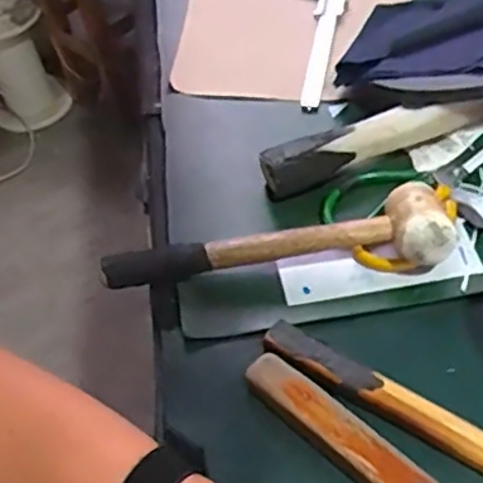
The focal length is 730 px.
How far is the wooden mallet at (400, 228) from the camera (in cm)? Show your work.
Endpoints: (109, 287), (448, 203)
True span ≈ 25.9 cm
Apparent span = √((448 - 109)² + (287 - 203)²) = 349 px
Depth = focal length × true span / apparent span = 730 × 25.9 / 349 = 54.2 cm
